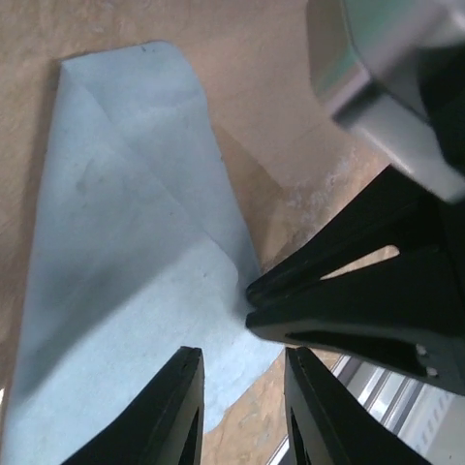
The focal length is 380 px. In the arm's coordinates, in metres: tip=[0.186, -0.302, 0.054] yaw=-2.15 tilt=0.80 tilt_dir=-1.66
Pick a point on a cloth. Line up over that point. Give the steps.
Cloth: pixel (112, 270)
Going straight down, the gripper lands at: (157, 324)
Gap right in the picture ≈ -0.015 m
Gap up in the picture ≈ 0.021 m
Picture right, in the arm's axes = (cos(yaw), sin(yaw)) = (cos(-2.15), sin(-2.15)) = (-0.547, -0.837)
Picture up, in the arm's axes = (-sin(yaw), cos(yaw)) = (0.837, -0.547)
Move = gap right × picture right + gap up × picture up = -0.015 × (-0.547, -0.837) + 0.021 × (0.837, -0.547) = (0.026, 0.001) m
New position = tip + move = (0.186, -0.302) + (0.026, 0.001) = (0.212, -0.301) m
Distance to move = √(0.026² + 0.001²) = 0.026 m
Lined up already (within 0.02 m)? 0.026 ≥ 0.02, so no
